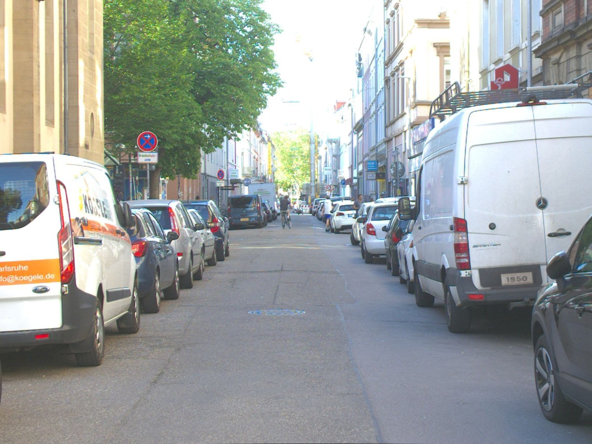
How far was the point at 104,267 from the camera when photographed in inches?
454

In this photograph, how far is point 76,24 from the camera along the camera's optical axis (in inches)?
1446

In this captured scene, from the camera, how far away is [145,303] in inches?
571

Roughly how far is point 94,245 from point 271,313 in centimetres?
597

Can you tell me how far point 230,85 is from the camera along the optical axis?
53553 millimetres

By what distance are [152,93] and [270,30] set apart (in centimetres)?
1465

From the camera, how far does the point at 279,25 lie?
5575 cm

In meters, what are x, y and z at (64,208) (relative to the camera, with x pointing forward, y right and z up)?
(10.86, -1.98, 0.11)

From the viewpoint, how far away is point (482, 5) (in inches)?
1608

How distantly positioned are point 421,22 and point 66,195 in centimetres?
5220

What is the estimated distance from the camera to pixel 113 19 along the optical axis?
135 feet

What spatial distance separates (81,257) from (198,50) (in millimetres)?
43001

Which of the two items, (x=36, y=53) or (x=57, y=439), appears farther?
(x=36, y=53)

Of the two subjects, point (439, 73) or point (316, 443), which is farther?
point (439, 73)

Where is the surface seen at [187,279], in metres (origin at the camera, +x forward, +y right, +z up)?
(19.75, -1.69, -0.89)

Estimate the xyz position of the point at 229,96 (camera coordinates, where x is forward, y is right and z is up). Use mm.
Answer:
(53570, -2811, 5290)

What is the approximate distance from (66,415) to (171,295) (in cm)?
846

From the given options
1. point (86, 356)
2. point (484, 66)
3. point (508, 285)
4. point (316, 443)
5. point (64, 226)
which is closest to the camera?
point (316, 443)

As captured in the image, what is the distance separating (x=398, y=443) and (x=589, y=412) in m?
1.38

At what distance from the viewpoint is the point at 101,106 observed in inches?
1521

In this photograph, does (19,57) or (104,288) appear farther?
(19,57)

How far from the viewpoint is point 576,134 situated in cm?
1393

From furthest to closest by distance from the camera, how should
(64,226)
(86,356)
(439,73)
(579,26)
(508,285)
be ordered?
(439,73) > (579,26) > (508,285) > (86,356) > (64,226)
